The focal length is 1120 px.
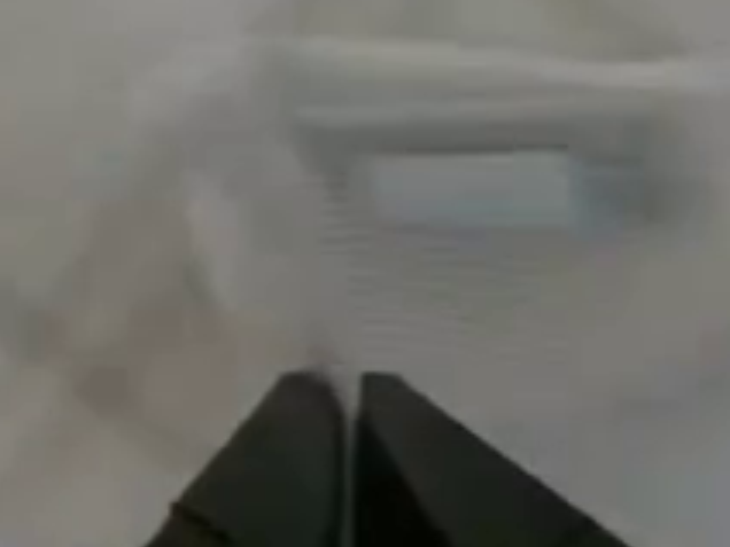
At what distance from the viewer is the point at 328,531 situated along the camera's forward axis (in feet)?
0.25

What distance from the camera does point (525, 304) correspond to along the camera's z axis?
0.523ft

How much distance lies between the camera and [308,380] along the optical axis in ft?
0.34

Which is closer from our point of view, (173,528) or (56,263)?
(173,528)

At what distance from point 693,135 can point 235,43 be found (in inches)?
2.43

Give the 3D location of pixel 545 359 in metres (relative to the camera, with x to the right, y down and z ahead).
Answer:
(0.025, 0.012, 0.162)

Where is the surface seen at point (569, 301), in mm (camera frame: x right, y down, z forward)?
(28, 4, 159)

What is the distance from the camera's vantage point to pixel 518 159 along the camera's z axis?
0.15m

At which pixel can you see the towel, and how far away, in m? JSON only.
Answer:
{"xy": [332, 345], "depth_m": 0.160}

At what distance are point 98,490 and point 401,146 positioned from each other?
0.230 ft

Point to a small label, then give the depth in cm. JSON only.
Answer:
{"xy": [463, 187], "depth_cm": 15.3}

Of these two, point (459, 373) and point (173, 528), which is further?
point (459, 373)

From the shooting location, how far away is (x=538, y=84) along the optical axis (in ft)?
0.49

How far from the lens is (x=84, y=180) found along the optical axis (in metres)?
0.15

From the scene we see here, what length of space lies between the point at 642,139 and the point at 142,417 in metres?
0.08

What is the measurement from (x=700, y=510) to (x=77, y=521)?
92 mm

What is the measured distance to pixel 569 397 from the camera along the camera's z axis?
16.4 centimetres

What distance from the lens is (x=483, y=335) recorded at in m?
0.16
